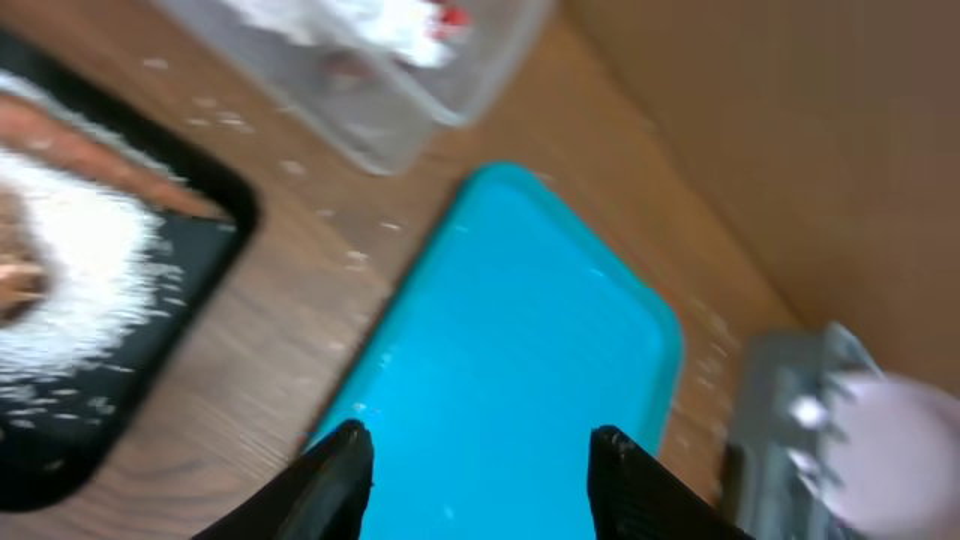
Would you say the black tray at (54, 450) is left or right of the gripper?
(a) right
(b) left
(b)
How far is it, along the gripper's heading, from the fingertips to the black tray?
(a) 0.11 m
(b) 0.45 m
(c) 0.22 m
(a)
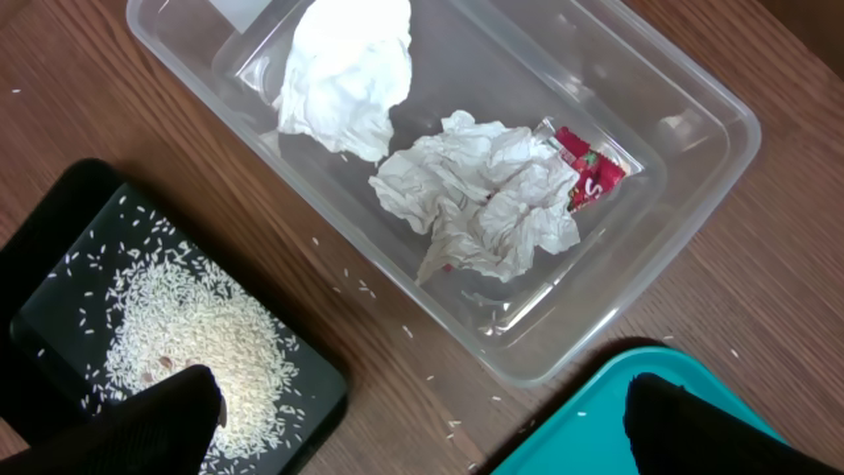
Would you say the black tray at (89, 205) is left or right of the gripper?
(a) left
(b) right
(a)
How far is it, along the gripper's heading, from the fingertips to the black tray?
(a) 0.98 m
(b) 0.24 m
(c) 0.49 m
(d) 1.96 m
(b)
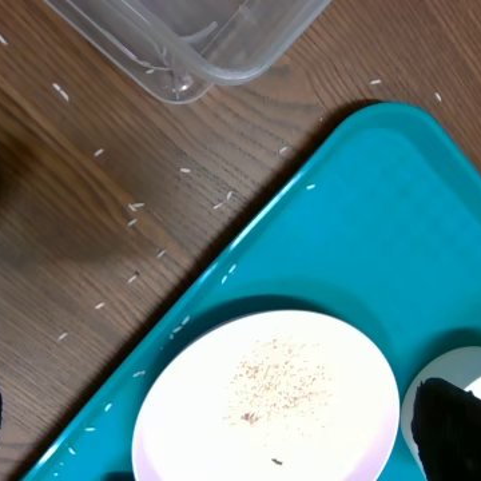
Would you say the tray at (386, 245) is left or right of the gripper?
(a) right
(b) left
(a)
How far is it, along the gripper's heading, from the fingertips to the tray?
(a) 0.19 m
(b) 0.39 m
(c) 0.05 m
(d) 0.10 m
(a)
